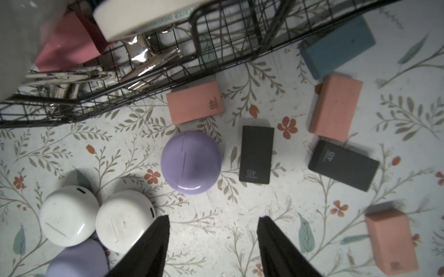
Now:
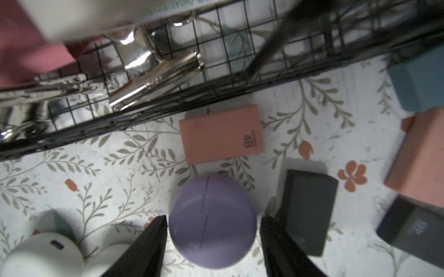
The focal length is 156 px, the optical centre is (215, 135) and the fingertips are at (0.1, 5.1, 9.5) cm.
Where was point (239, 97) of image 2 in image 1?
[207, 77]
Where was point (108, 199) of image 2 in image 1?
[117, 157]
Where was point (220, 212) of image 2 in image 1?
[194, 150]
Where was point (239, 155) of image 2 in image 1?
[207, 116]
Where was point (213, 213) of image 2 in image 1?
[190, 151]
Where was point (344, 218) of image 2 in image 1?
[285, 159]
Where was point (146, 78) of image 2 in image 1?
[144, 66]
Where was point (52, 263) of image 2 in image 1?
[79, 202]
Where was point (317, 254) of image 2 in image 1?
[266, 182]
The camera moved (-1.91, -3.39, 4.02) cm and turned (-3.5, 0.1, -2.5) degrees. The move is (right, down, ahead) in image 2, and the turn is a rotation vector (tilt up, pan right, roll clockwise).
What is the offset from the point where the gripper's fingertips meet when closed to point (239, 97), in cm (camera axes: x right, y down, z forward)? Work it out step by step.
Match in image 1: (207, 77)
Lens distortion: small
With the camera's turn undone = (207, 77) rotated by (3.5, -0.1, 2.5) degrees = (209, 66)
Parallax in y = 66 - 97 = -31 px
Pixels from centre = 66 - 135 = -69 px
Depth = (focal length × move down - pixels from centre × move ahead) / parallax = (156 × (-3.39) - (-69) × 4.02) / (-31) = (-528.84 - (-277.38)) / (-31) = -251.46 / (-31) = 8.1 cm
Right of the camera ≈ 1.3 cm
Down from the camera ≈ -1.8 cm
Offset = (right, down, depth) - fingertips = (1.3, -1.8, 8.1) - (0.1, 5.1, 9.5) = (1.2, -6.9, -1.4) cm
Would the fingertips close on that exact spot? no
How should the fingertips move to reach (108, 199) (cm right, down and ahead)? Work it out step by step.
Match in image 1: (117, 157)
Lens distortion: small
With the camera's turn undone = (117, 157) rotated by (3.5, -0.1, 2.5) degrees = (117, 143)
Parallax in y = 143 - 199 = -56 px
Pixels from centre = 143 - 135 = 8 px
Depth = (focal length × move down - pixels from centre × move ahead) / parallax = (156 × (-3.39) - 8 × 4.02) / (-56) = (-528.84 - 32.16) / (-56) = -561 / (-56) = 10.0 cm
Right of the camera ≈ -6.9 cm
Down from the camera ≈ 3.8 cm
Offset = (right, down, depth) - fingertips = (-6.9, 3.8, 10.0) - (0.1, 5.1, 9.5) = (-7.0, -1.3, 0.5) cm
Would the fingertips close on that exact spot? no
